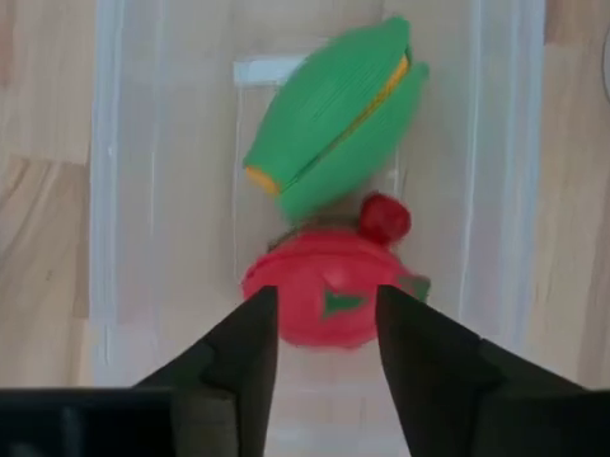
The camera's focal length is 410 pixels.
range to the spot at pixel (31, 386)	216 millimeters.
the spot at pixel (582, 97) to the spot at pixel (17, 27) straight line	278 millimeters.
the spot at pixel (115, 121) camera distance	204 millimeters.
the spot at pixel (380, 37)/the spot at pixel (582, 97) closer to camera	The spot at pixel (380, 37).
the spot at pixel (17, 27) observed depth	205 millimeters.
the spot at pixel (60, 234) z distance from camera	207 millimeters.
